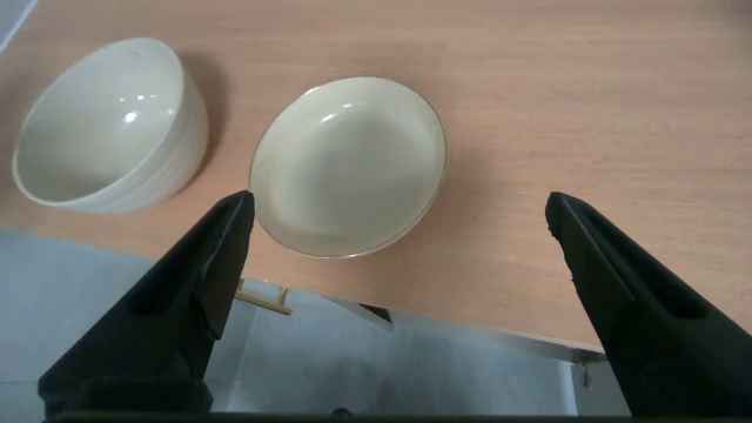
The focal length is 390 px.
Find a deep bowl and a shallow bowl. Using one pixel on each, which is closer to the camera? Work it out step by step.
Deep bowl: at (112, 123), depth ~ 32.5 cm
Shallow bowl: at (350, 165), depth ~ 27.3 cm
Depths: 27.3 < 32.5
Closer: shallow bowl
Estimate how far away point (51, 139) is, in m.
0.296
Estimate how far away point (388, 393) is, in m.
0.923
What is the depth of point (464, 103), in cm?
27.8
